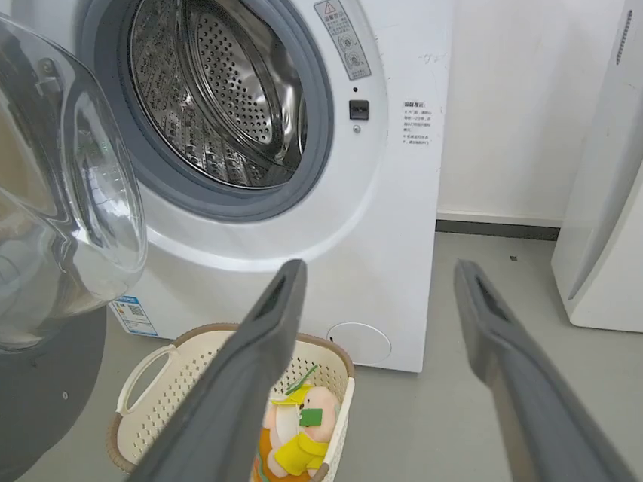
[INFO] depth of point x=182, y=429: 0.065 metres
[INFO] deeper of point x=518, y=442 and point x=446, y=362: point x=446, y=362
[INFO] point x=411, y=401 depth estimate: 0.629 metres
[INFO] point x=415, y=181 depth from viewpoint: 0.434 metres
[INFO] lens-to-point x=353, y=291 distance: 0.566 metres
